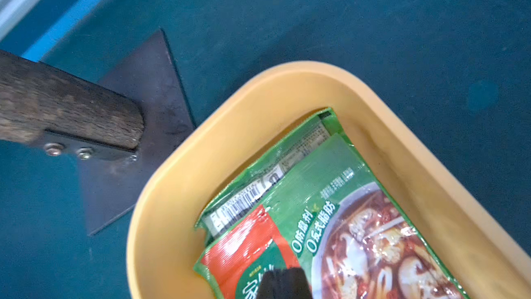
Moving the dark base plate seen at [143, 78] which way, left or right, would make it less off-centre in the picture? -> Right
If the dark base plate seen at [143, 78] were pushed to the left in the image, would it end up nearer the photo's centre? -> No
